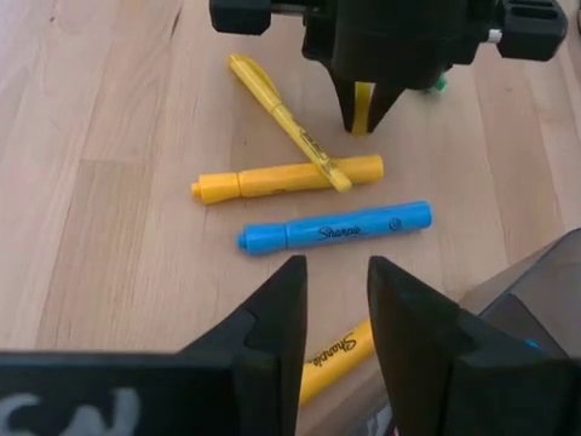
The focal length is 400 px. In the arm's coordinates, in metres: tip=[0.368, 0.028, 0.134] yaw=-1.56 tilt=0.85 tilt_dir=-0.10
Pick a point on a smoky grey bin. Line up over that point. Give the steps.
Smoky grey bin: pixel (573, 304)
Where the gripper would land: (287, 357)
Gap right in the image ~ 0.157 m
Gap up in the image ~ 0.027 m
Image right, in the arm's axes = (cos(yaw), sin(yaw)) = (cos(-1.56), sin(-1.56)) = (0.011, -1.000)
Image up, in the arm's axes = (-sin(yaw), cos(yaw)) = (1.000, 0.011)
Move = gap right * image right + gap up * image up = 0.157 * (0.011, -1.000) + 0.027 * (1.000, 0.011) = (0.029, -0.157) m
New position = tip + move = (0.368, 0.028) + (0.029, -0.157) = (0.397, -0.129) m
Distance to move = sqrt(0.029**2 + (-0.157)**2) = 0.160 m
Lined up before moving (within 0.02 m)? 0.160 >= 0.02, so no
